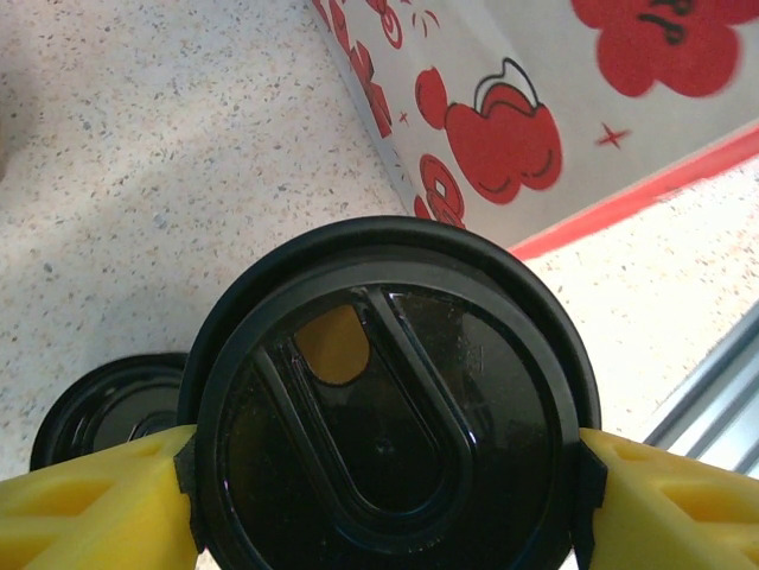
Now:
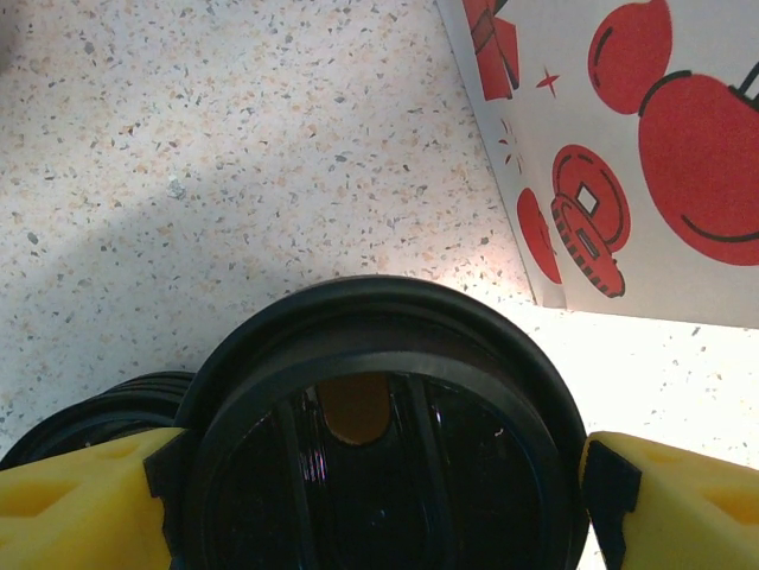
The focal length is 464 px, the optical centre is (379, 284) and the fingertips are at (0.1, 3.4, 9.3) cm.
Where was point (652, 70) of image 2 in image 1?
[442, 104]
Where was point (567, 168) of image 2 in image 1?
[426, 170]
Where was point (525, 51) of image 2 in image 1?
[389, 102]
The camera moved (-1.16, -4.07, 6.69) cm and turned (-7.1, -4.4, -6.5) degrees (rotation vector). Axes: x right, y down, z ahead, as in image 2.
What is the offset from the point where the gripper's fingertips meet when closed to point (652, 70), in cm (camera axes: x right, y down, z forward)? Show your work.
In image 1: (442, 104)
Lens distortion: small
Without the rotation = (442, 104) rotated by (7.1, 4.4, 6.5) degrees = (509, 42)
Parallax in x = 509 − 652 = -143 px
Pixels from centre = 509 − 379 = 130 px
Depth = (focal length × move right − pixels from centre × move ahead) / parallax = (464 × (-1.16) − 130 × 6.69) / (-143) = (-538.24 − 869.7) / (-143) = -1407.94 / (-143) = 9.8 cm
Right of the camera = (x − centre x) × depth / focal length = (652 − 379) × 9.8 / 464 = 5.8 cm
Down from the camera = (y − centre y) × depth / focal length = (70 − 284) × 9.8 / 464 = -4.5 cm
Offset = (right, down, depth) − fingertips = (5.8, -4.5, 9.8) − (0.1, 3.4, 9.3) = (5.7, -7.9, 0.5) cm
Between the fingers? no
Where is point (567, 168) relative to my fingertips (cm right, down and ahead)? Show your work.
In image 1: (426, 170)
Lens distortion: small
Without the rotation = (426, 170) rotated by (7.1, 4.4, 6.5) degrees = (482, 114)
Parallax in x = 482 − 567 = -85 px
Pixels from centre = 482 − 379 = 103 px
Depth = (focal length × move right − pixels from centre × move ahead) / parallax = (464 × (-1.16) − 103 × 6.69) / (-85) = (-538.24 − 689.07) / (-85) = -1227.31 / (-85) = 14.4 cm
Right of the camera = (x − centre x) × depth / focal length = (567 − 379) × 14.4 / 464 = 5.8 cm
Down from the camera = (y − centre y) × depth / focal length = (168 − 284) × 14.4 / 464 = -3.6 cm
Offset = (right, down, depth) − fingertips = (5.8, -3.6, 14.4) − (0.1, 3.4, 9.3) = (5.7, -7.0, 5.1) cm
Between the fingers? no
